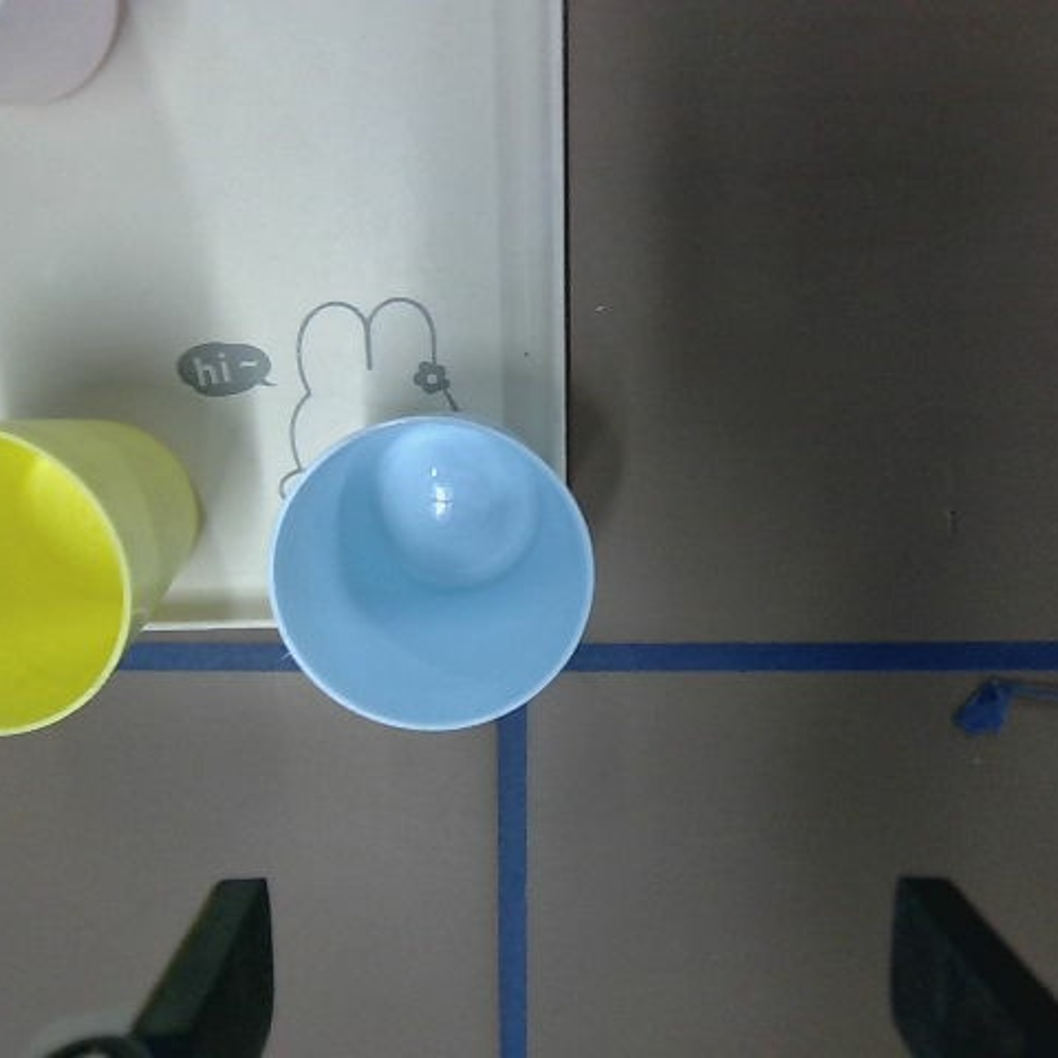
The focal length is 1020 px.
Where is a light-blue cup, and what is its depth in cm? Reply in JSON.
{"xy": [435, 569], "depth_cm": 32.0}
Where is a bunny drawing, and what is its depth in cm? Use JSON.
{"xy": [364, 375], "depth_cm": 31.1}
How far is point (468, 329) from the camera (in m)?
0.307
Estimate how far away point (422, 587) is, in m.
0.313
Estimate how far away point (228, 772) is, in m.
0.346
